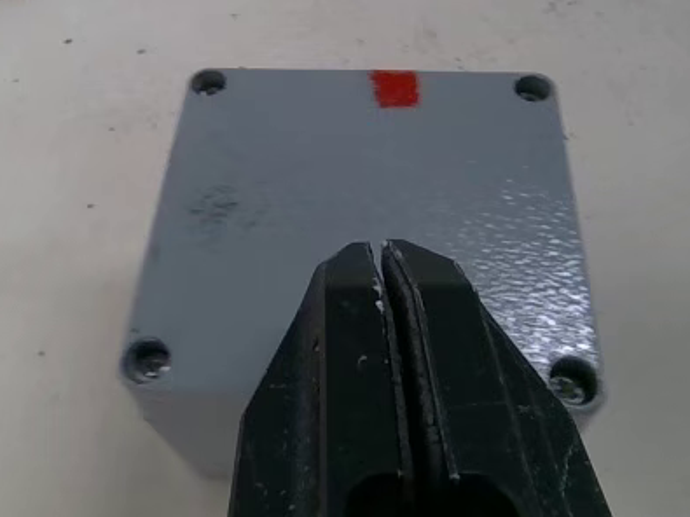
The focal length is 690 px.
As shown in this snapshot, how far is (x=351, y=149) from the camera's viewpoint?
0.419 ft

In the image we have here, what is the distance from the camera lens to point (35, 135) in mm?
196

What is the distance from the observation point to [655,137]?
0.20m

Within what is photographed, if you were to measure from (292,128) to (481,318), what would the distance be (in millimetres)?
70

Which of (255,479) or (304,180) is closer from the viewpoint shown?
(255,479)

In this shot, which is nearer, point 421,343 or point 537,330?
point 421,343

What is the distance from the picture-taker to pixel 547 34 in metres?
0.22

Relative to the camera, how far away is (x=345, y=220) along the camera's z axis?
0.12m

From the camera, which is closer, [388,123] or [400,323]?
[400,323]

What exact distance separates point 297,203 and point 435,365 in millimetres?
60

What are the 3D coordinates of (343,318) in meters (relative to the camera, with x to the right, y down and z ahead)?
(0.000, 0.006, 0.073)

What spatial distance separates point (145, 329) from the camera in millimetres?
110

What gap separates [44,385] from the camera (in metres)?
0.16

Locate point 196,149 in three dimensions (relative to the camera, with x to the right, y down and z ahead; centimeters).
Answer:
(-2.8, -2.1, 12.8)

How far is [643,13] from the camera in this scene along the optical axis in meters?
0.23

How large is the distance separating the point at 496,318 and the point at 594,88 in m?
0.13

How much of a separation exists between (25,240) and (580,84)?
6.56 inches

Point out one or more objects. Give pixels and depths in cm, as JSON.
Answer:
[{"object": "lid", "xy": [364, 166], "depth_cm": 12.6}]
